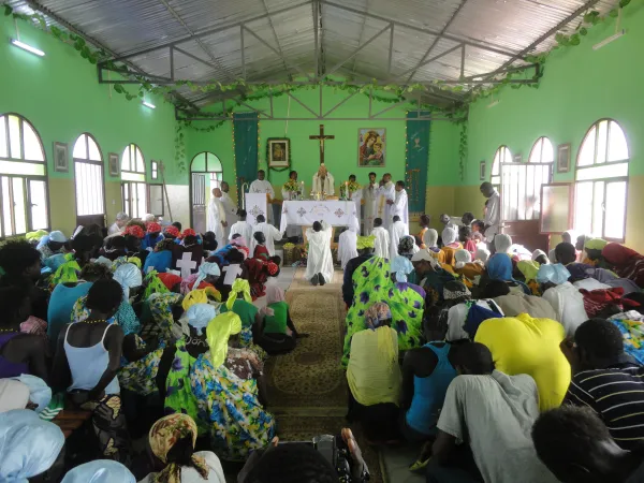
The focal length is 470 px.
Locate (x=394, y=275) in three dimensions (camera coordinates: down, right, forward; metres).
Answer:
(0.31, 0.67, 4.31)

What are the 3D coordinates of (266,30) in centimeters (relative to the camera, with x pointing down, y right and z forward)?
(-454, -119, 1003)

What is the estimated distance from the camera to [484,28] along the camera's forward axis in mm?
8148

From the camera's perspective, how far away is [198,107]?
13945mm

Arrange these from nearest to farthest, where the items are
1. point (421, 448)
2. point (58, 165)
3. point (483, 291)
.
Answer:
point (421, 448) < point (483, 291) < point (58, 165)

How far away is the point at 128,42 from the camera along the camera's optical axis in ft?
27.9

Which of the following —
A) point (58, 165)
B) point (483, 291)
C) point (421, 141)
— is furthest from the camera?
point (421, 141)

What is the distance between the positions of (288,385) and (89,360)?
1.71m

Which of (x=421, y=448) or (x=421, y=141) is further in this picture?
(x=421, y=141)

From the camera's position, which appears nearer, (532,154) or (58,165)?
(58,165)

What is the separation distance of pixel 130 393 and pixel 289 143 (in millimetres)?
11785

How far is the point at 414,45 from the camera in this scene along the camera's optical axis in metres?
9.91

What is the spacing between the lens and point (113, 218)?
955 cm

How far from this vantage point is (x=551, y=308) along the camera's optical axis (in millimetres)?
3096

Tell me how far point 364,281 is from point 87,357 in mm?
2191

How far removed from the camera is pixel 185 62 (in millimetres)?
10297

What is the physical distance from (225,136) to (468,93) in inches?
280

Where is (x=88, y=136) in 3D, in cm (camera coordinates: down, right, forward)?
(-195, -435, 869)

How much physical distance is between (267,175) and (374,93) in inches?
159

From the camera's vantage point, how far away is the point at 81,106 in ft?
27.2

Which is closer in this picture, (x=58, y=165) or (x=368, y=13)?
(x=58, y=165)

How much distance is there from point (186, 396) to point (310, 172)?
470 inches

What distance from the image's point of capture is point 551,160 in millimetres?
8695
